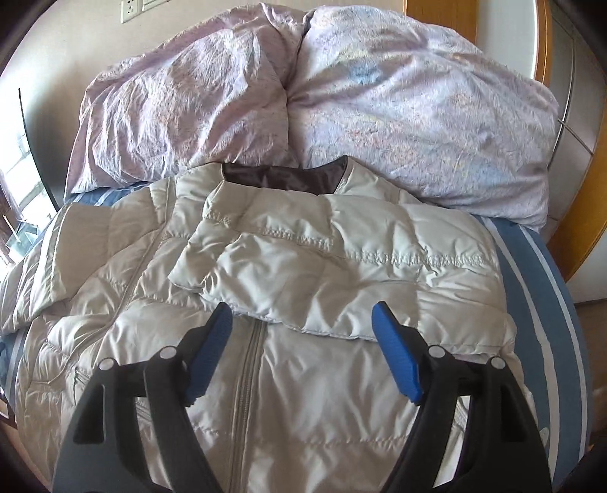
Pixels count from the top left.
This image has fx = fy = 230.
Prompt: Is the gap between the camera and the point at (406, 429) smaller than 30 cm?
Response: Yes

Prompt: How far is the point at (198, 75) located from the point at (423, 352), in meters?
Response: 0.445

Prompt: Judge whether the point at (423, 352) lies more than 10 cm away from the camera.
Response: No

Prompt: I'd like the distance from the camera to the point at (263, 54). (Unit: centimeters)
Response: 26.0

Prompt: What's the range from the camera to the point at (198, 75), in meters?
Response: 0.281

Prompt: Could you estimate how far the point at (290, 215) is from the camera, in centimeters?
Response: 24.0

